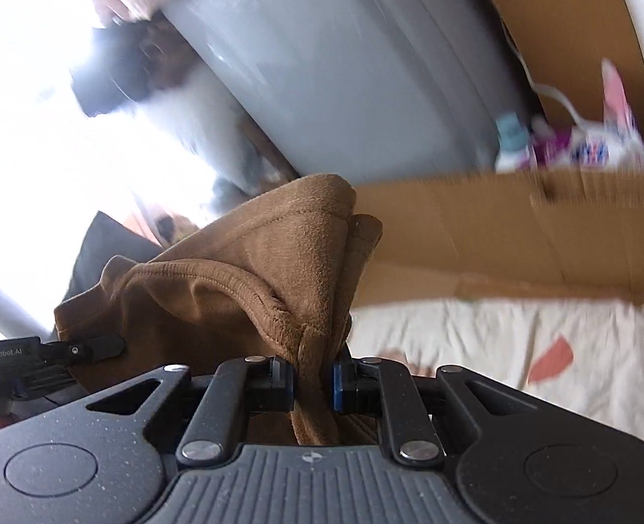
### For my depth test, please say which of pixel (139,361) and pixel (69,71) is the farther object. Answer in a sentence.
In terms of distance to the camera, between pixel (139,361) and pixel (69,71) the larger belongs to pixel (69,71).

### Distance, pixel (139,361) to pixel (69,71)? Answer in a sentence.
The distance separating pixel (139,361) and pixel (69,71) is roughly 96.8cm.

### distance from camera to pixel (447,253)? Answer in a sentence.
Pixel (447,253) has a depth from the camera of 62.8cm.

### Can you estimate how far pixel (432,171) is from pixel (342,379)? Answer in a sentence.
From pixel (342,379) to pixel (432,171) it is 54.4cm.

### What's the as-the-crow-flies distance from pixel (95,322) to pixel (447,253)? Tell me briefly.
Straight-line distance, pixel (95,322) to pixel (447,253): 56.7cm.

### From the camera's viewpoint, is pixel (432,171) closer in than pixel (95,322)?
No

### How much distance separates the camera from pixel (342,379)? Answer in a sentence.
Measured from the camera, pixel (342,379) is 8.9cm away.

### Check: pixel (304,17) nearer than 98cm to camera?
Yes

